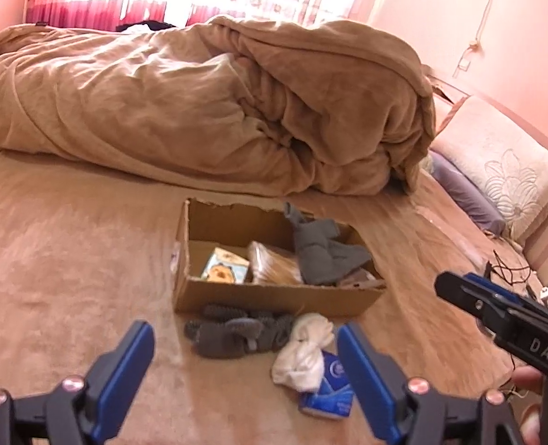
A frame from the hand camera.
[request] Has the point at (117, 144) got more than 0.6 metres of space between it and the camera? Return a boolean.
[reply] false
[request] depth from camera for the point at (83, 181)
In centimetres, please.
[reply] 39.7 centimetres
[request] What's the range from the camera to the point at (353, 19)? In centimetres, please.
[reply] 236.4 centimetres
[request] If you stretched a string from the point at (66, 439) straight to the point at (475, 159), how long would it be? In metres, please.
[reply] 1.499 metres
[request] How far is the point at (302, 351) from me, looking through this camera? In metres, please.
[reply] 0.272 metres
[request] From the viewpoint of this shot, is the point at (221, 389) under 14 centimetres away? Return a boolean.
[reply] false
